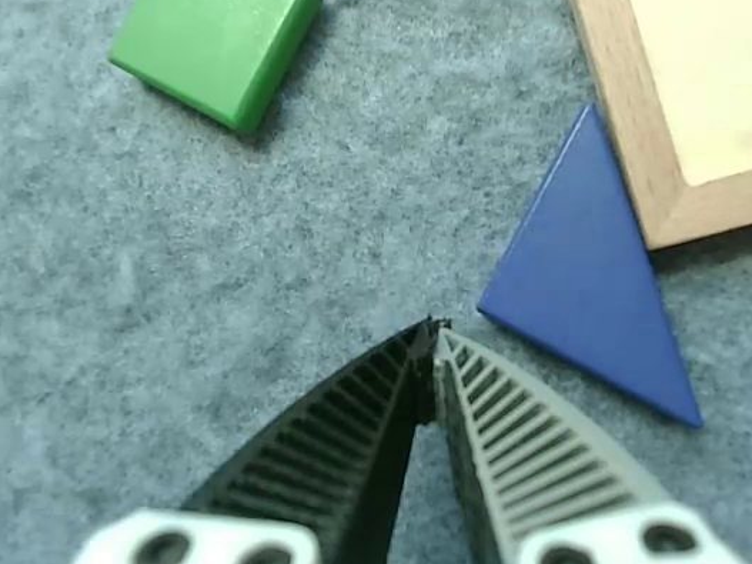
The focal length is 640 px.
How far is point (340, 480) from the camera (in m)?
0.088
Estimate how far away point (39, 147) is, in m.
0.152
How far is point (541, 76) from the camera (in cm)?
13.6
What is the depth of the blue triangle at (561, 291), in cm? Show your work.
Physical span ≈ 3.3 cm
Edge pixels: (487, 316), (649, 263)
Apparent span = √((649 - 487)² + (316 - 263)²) = 170 px
Depth = focal length · physical span / apparent span = 640 · 3.3 / 170 = 12.4 cm
